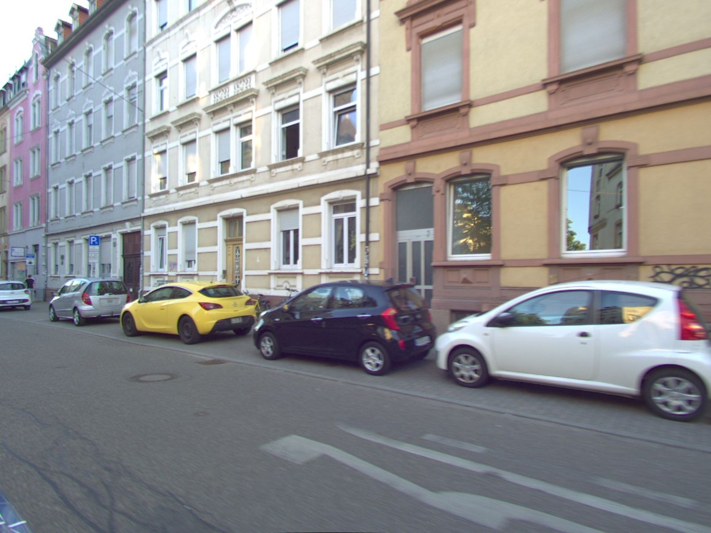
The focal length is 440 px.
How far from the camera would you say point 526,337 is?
5.77 meters

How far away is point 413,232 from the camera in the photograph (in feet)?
39.2

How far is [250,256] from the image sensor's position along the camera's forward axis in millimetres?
15758

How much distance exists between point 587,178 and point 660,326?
773 cm

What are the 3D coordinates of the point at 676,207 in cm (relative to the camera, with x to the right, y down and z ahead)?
(583, -105, 838)

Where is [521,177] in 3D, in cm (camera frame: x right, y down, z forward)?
(366, -193, 1003)

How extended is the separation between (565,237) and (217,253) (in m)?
12.2

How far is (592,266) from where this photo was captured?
917 centimetres

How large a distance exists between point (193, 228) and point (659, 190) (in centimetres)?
1591

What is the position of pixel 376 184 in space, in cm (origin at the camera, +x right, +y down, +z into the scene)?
(56, -224, 1244)

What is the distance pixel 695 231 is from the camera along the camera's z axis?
8.20 metres

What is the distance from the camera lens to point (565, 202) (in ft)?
32.1

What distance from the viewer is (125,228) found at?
2163cm

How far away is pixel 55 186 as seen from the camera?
92.1 feet

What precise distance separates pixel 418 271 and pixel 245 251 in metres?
7.00

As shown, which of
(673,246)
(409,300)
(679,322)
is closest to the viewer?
(679,322)

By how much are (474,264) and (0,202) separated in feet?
138

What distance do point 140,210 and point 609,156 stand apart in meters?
19.4

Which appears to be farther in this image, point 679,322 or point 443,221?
point 443,221

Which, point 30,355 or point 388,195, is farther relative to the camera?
point 388,195

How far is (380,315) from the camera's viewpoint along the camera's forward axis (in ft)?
22.4

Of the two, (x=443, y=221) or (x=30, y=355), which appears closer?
(x=30, y=355)

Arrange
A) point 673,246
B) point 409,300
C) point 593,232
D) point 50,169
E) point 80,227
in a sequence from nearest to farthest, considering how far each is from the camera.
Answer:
1. point 409,300
2. point 673,246
3. point 593,232
4. point 80,227
5. point 50,169
